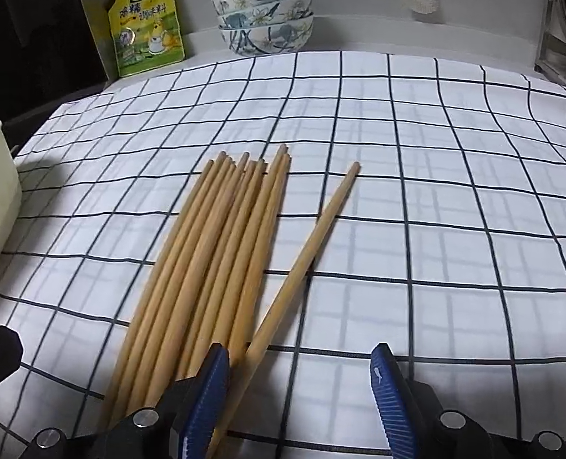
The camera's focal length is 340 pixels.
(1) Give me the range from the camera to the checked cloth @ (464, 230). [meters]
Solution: Approx. 0.165 meters
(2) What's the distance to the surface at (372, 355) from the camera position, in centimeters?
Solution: Approx. 11.4 centimeters
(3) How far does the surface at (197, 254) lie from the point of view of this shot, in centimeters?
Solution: Approx. 16.9 centimeters
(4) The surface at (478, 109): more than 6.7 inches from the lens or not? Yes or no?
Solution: Yes
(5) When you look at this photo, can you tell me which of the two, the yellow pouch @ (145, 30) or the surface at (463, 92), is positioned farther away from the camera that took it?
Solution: The yellow pouch @ (145, 30)
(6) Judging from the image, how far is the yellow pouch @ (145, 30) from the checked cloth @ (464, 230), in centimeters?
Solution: Approx. 53.5 centimeters
